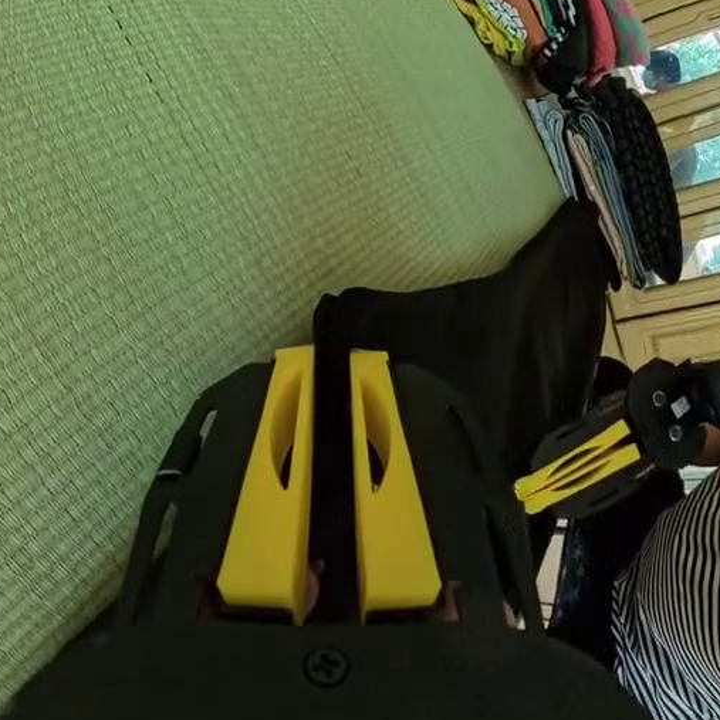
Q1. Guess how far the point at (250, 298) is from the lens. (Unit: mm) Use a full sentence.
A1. The point at (250, 298) is at a depth of 231mm.

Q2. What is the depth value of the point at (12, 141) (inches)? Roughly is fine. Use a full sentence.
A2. From where the picture was taken, the point at (12, 141) is about 5in away.

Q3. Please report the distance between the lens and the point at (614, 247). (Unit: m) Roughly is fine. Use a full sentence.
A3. The z-distance from the camera to the point at (614, 247) is 0.81m.

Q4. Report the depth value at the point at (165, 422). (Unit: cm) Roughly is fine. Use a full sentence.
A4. The point at (165, 422) sits 18cm from the camera.

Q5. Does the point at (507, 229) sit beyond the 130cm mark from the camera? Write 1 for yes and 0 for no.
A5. 0

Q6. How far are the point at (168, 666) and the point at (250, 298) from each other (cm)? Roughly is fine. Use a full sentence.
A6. The 3D distance between the point at (168, 666) and the point at (250, 298) comes to 21cm.

